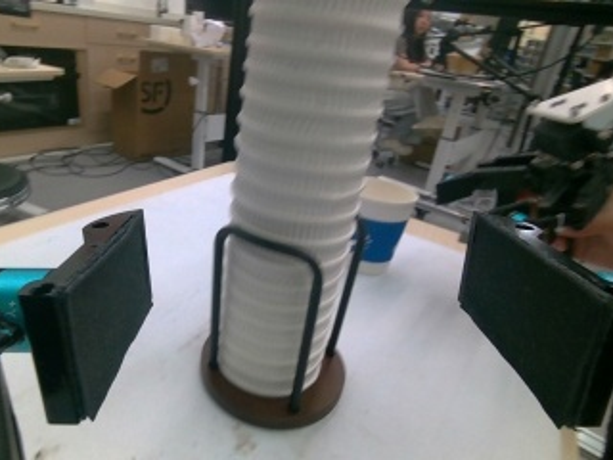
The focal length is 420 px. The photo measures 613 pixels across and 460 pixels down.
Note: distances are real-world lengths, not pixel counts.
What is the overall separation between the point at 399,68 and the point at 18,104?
7.861ft

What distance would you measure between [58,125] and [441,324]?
2742mm

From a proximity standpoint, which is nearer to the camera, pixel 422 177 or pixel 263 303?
pixel 263 303

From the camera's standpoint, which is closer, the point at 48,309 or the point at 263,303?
the point at 48,309

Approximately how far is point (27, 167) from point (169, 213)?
2155mm

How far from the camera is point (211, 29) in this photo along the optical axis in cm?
218.0

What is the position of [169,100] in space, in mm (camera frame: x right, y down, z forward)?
(-858, -810, 2533)

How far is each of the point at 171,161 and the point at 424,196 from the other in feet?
5.392

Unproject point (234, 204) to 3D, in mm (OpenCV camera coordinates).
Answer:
(-43, -15, 243)

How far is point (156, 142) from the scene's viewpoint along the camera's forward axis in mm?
2568

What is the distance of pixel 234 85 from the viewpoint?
1.455 meters

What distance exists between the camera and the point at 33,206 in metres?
1.792

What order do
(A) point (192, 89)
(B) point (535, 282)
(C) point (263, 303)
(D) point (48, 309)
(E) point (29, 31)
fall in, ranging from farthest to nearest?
(A) point (192, 89), (E) point (29, 31), (C) point (263, 303), (B) point (535, 282), (D) point (48, 309)

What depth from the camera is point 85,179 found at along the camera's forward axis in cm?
215.6

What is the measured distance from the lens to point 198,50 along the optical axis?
202.7 cm

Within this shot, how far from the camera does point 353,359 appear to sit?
1.125 ft

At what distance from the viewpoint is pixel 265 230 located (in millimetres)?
229

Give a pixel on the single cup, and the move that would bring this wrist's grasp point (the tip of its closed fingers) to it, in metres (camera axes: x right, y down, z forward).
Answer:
(384, 234), offset (0.081, -0.002, 0.333)
